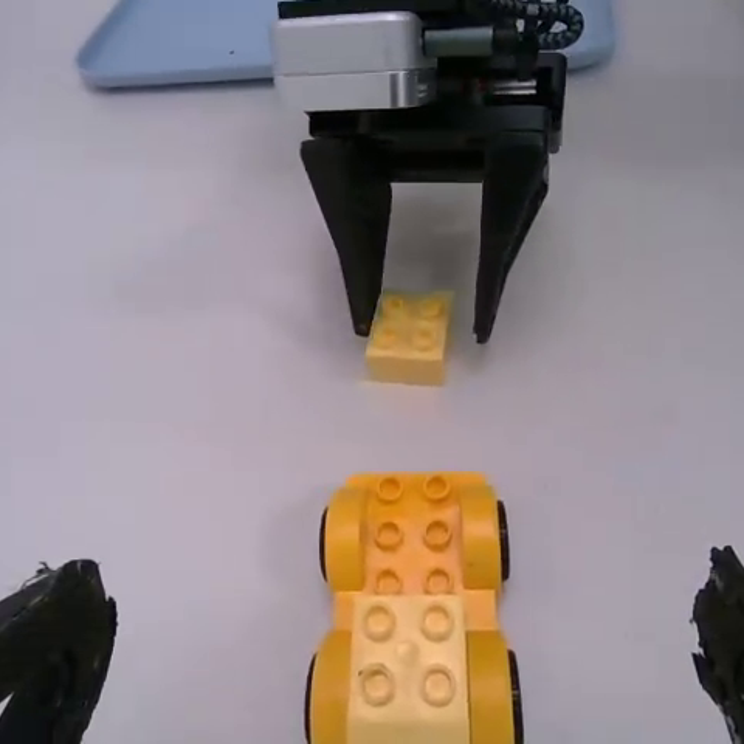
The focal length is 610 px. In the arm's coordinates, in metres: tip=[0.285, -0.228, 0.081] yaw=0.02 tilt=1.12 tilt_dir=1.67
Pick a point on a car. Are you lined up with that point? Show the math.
Car: pixel (411, 620)
Spot straight below the gripper: (449, 694)
Error right in the image ≈ -0.010 m
Error up in the image ≈ 0.019 m
Image right, in the arm's axes = (cos(yaw), sin(yaw)) = (cos(0.02), sin(0.02)) = (1.000, 0.020)
Image up, in the arm's axes = (-sin(yaw), cos(yaw)) = (-0.020, 1.000)
Move = error right × image right + error up × image up = -0.010 × (1.000, 0.020) + 0.019 × (-0.020, 1.000) = (-0.010, 0.019) m
New position = tip + move = (0.285, -0.228) + (-0.010, 0.019) = (0.275, -0.209) m
Length of the move = √((-0.010)² + 0.019²) = 0.021 m
Lined up (within 0.02 m)? 0.021 ≥ 0.02, so no
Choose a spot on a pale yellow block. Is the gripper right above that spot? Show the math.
Pale yellow block: pixel (414, 701)
Spot straight below the gripper: (449, 694)
Error right in the image ≈ -0.009 m
Error up in the image ≈ -0.002 m
Image right, in the arm's axes = (cos(yaw), sin(yaw)) = (cos(0.02), sin(0.02)) = (1.000, 0.020)
Image up, in the arm's axes = (-sin(yaw), cos(yaw)) = (-0.020, 1.000)
Move = error right × image right + error up × image up = -0.009 × (1.000, 0.020) + (-0.002) × (-0.020, 1.000) = (-0.009, -0.002) m
New position = tip + move = (0.285, -0.228) + (-0.009, -0.002) = (0.276, -0.230) m
Length of the move = √((-0.009)² + (-0.002)²) = 0.009 m
Lined up (within 0.02 m)? 0.009 < 0.02, so yes
